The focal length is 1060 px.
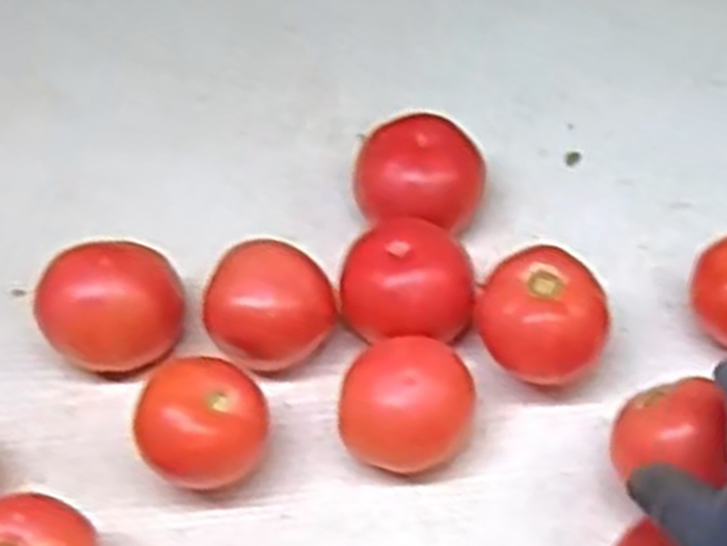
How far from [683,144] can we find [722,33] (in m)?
0.115

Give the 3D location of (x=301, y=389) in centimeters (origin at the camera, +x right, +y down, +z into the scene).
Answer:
(-3.1, 6.1, 56.9)

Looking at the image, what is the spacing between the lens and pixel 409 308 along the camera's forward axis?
53.9 cm

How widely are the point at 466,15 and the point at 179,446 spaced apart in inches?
15.01

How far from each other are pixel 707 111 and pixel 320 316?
292 mm

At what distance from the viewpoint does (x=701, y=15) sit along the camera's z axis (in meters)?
0.724

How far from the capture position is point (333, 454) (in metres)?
0.542

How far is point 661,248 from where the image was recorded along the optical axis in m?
0.599

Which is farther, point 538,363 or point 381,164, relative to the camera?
point 381,164

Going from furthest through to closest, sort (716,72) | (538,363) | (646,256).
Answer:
1. (716,72)
2. (646,256)
3. (538,363)

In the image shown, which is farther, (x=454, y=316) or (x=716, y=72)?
(x=716, y=72)

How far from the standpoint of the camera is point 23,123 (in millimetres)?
711

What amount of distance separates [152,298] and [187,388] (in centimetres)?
7.1

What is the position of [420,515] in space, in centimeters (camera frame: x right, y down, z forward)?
(2.8, 11.7, 51.3)

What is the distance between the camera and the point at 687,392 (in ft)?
1.555

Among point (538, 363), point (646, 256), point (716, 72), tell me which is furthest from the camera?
point (716, 72)

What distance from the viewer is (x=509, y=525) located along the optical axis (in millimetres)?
504

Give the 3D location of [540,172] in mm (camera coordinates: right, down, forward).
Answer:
(108, -61, 646)

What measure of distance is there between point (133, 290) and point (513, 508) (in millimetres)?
217

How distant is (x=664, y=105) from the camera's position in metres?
0.672

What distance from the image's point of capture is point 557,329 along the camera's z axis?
1.678 feet

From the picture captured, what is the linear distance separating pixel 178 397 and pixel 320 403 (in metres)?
0.083
